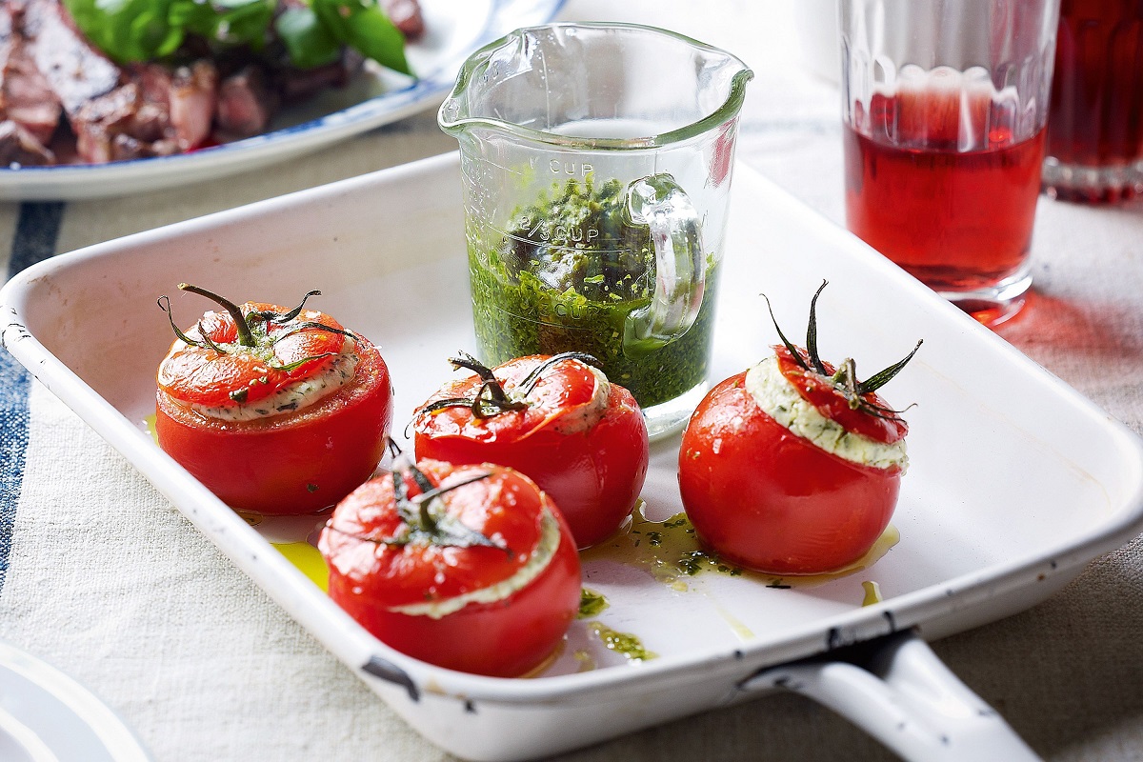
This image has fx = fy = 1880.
Between the measuring cup handle at pixel <669, 265> and the red liquid in glass at pixel <943, 187>, the distance is 140 mm.
Looking at the cheese and pesto stuffed tomato at pixel <793, 462> and the red liquid in glass at pixel <943, 187>, the camera sits closer to the cheese and pesto stuffed tomato.
For the green pesto sauce at pixel <581, 290> versus the creamy cheese filling at pixel <498, 588>, the deeper object is the green pesto sauce.
The estimated depth of the glass measuring cup from the camera is 544 mm.
The distance between the camera and the measuring cup handle at pixel <669, 265> comes out to 520 mm.
